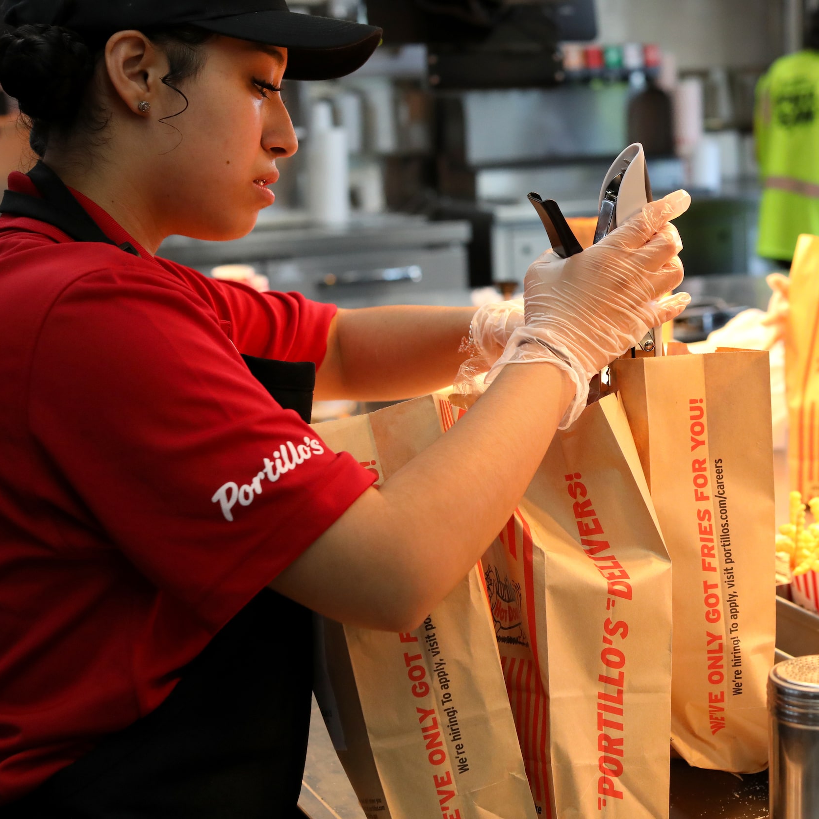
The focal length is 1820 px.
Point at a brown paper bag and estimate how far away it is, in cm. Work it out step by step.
Pixel: (714, 540)
Edge pixels: (699, 357), (733, 769)
Apparent size = √((733 - 699)² + (769 - 357)²) = 413 px
Physical size ≈ 30.3 cm
Depth = focal length · physical size / apparent size = 1820 · 30.3 / 413 = 133.5 cm
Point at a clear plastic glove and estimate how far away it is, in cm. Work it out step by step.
Pixel: (600, 299)
Edge pixels: (486, 382), (688, 206)
Apparent size = √((688 - 486)² + (382 - 206)²) = 268 px
Physical size ≈ 19.7 cm
Depth = focal length · physical size / apparent size = 1820 · 19.7 / 268 = 133.8 cm
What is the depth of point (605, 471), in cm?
129.6
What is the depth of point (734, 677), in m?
1.348
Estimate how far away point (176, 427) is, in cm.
115.9
